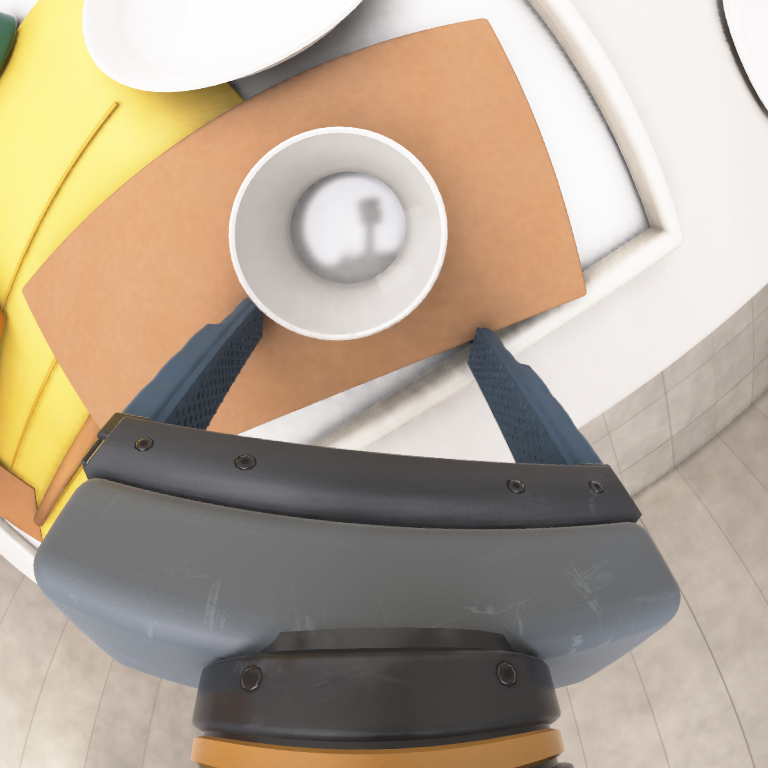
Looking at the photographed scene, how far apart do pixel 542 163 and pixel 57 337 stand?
1.111ft

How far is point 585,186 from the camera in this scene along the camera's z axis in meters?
0.194

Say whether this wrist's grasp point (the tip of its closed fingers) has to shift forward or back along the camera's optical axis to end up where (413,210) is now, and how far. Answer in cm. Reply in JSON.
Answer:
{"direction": "back", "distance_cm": 6.0}

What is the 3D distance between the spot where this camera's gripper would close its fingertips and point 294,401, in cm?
6.5

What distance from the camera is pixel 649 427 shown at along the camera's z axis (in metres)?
1.272

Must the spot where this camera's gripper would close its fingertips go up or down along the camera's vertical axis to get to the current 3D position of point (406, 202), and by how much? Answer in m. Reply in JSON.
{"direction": "up", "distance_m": 0.052}

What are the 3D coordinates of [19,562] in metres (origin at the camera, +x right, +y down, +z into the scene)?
(-0.844, 0.413, 0.482)

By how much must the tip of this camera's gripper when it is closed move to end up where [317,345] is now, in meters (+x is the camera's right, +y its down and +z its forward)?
(-0.030, 0.008, 0.003)

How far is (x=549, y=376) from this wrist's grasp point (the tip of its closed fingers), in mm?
163

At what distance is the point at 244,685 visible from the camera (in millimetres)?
33

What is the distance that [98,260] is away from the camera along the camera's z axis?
0.176m

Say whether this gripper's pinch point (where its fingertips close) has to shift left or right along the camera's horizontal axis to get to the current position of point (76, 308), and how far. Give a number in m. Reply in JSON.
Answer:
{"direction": "left", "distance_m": 0.201}

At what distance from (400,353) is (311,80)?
163 millimetres

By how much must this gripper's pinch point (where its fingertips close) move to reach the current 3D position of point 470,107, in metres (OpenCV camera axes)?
(0.054, -0.115, -0.053)

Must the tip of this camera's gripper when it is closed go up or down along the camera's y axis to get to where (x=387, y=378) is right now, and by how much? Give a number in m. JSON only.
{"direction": "down", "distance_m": 0.026}

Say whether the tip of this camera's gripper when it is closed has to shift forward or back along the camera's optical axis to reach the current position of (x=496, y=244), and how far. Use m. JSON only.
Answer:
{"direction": "back", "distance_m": 0.019}

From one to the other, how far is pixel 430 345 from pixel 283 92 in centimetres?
16.5

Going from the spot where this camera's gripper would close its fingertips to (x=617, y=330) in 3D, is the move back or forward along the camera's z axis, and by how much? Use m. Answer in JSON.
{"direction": "forward", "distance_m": 0.055}

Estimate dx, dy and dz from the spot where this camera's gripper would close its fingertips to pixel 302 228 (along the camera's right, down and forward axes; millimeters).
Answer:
(-33, -48, -34)

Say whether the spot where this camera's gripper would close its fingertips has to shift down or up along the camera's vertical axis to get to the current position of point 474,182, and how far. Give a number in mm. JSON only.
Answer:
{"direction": "up", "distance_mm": 76}
